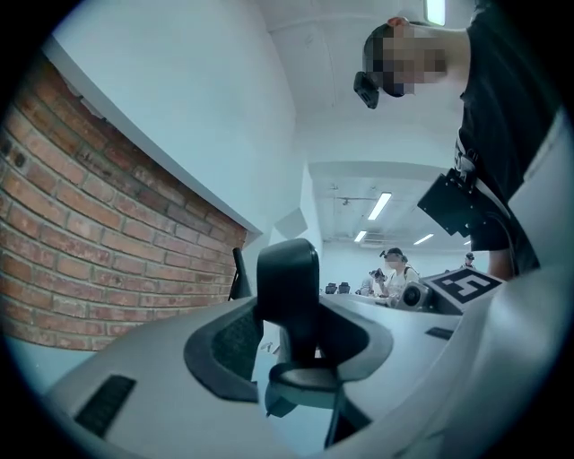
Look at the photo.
How far back from point (196, 243) is point (291, 233) along the optical axis? -> 22.8 in farther.
the depth at point (405, 203)? -> 109.3 in or so.
Estimate depth: point (348, 279). -> Around 192.8 in.
